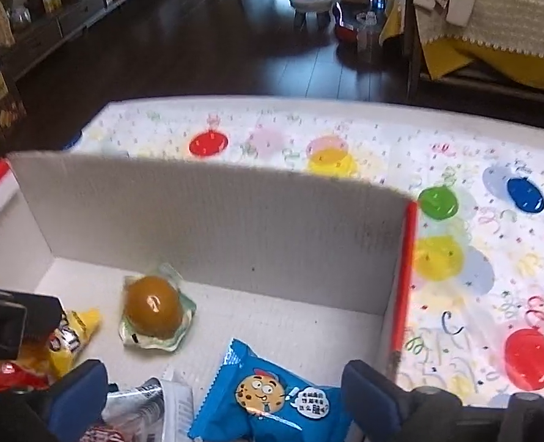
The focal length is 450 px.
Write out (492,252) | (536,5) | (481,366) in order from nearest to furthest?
(481,366) < (492,252) < (536,5)

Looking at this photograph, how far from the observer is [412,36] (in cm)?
175.7

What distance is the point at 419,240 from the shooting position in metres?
0.352

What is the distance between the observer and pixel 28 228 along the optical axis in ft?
1.049

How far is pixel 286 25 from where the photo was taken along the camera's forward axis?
267.2cm

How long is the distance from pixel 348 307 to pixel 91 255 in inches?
7.93

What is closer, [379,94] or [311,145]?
[311,145]

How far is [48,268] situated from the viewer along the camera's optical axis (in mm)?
348

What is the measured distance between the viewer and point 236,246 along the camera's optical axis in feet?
0.965

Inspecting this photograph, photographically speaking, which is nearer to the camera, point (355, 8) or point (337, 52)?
point (337, 52)

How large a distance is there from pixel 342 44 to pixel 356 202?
243.9cm

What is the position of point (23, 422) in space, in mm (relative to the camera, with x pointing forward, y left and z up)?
(69, 46, -37)

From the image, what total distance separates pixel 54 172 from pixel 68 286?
0.098 m

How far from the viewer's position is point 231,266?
12.12 inches

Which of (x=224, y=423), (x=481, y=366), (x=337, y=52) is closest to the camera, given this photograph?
(x=224, y=423)

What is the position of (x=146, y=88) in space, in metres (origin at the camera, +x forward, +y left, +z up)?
(2.167, 0.616, 0.676)

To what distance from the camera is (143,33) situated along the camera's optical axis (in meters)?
2.782

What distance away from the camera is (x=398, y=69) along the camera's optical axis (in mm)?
2137

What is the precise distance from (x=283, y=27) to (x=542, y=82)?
1587 mm

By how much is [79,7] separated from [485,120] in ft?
9.343

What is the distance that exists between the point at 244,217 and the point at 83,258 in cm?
15.7

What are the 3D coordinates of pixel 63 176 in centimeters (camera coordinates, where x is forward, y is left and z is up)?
(29.0, 14.2, 3.3)

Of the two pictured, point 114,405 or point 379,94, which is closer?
point 114,405
